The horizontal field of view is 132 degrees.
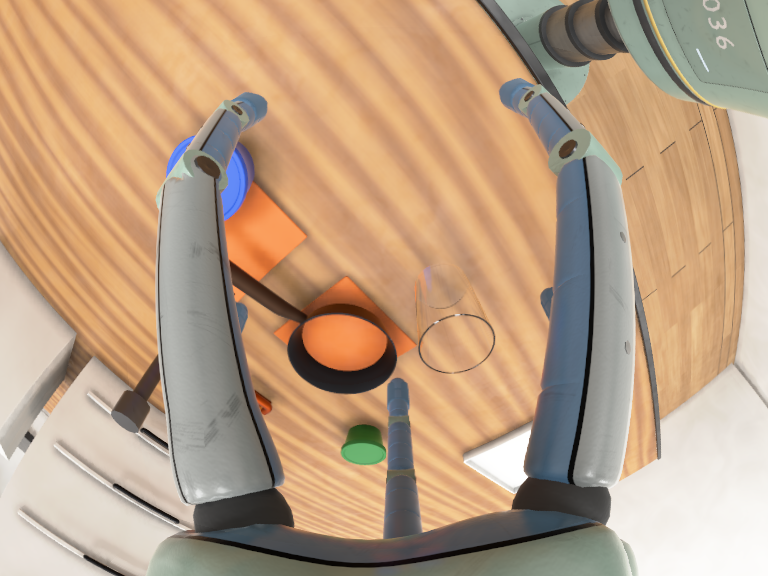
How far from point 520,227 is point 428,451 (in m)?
0.496

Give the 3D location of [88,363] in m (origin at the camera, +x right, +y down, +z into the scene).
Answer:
(-0.633, 0.162, 0.501)

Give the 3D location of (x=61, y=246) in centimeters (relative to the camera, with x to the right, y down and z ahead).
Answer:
(-57.4, -7.4, 39.1)

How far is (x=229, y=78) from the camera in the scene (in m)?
0.293

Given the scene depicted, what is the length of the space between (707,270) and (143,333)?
8.757 ft

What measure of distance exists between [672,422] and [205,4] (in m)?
3.809

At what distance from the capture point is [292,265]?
1.364 ft

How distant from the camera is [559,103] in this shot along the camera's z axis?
81mm

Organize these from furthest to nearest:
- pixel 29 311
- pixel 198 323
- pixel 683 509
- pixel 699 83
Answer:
pixel 683 509 > pixel 29 311 > pixel 699 83 > pixel 198 323

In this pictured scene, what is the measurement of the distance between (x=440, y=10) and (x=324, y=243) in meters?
0.304

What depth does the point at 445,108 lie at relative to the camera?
1.040 feet

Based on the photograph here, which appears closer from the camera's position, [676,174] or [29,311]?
[29,311]

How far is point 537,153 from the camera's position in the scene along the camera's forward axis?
1.109ft

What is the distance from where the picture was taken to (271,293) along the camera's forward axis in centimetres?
37.7

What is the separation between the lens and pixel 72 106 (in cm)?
27.7

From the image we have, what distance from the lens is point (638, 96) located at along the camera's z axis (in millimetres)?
977

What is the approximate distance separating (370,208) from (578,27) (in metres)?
0.586

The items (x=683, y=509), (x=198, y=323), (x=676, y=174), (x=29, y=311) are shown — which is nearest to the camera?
(x=198, y=323)

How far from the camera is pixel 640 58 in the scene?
278 mm

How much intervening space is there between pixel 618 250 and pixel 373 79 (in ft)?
1.101

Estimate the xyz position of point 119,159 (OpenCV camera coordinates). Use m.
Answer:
(-0.361, -0.175, 0.329)

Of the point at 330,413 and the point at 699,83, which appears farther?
the point at 330,413

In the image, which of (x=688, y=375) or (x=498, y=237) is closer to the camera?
(x=498, y=237)
